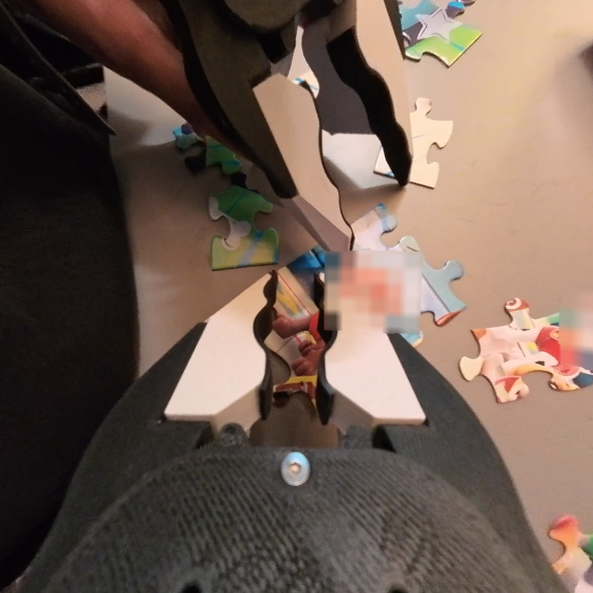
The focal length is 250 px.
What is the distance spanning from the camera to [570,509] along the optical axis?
0.134 m

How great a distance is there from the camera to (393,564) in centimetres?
3.9

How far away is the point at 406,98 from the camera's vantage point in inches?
5.24

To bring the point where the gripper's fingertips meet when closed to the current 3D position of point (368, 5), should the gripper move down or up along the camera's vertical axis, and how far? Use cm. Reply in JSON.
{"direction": "up", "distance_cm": 10.8}

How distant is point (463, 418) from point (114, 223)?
207 millimetres

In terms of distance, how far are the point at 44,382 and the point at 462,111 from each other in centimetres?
30.7

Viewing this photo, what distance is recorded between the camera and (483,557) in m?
0.040

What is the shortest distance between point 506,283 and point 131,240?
255mm

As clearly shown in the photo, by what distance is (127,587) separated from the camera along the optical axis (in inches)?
1.45

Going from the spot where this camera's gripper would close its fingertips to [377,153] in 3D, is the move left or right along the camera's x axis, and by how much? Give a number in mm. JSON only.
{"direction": "right", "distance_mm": 60}

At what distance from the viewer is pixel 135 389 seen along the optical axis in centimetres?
6.9

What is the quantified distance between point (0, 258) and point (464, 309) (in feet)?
0.790

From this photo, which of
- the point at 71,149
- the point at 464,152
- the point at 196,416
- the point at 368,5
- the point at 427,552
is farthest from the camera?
the point at 464,152

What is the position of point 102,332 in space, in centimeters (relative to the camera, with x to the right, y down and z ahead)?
(-11.1, 2.0, 14.3)

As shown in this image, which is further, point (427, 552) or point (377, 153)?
point (377, 153)

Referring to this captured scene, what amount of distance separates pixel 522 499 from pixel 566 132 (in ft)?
0.797

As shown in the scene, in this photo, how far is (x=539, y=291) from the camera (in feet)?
0.518

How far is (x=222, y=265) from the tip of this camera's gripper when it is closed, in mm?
53

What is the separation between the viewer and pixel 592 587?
0.418 feet

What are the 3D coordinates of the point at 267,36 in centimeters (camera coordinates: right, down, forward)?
(-1.1, -9.4, 9.0)

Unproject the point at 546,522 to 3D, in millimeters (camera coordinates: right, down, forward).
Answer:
(134, 122, 134)

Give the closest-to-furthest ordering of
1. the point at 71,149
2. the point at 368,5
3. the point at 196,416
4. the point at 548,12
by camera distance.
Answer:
the point at 196,416 → the point at 368,5 → the point at 71,149 → the point at 548,12

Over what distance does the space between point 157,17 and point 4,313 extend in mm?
136

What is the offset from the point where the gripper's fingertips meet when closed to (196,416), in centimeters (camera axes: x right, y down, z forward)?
(-2.5, 4.5, -9.0)

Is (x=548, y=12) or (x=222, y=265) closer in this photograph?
(x=222, y=265)

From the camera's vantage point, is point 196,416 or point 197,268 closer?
point 196,416

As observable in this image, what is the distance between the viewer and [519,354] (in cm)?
15.1
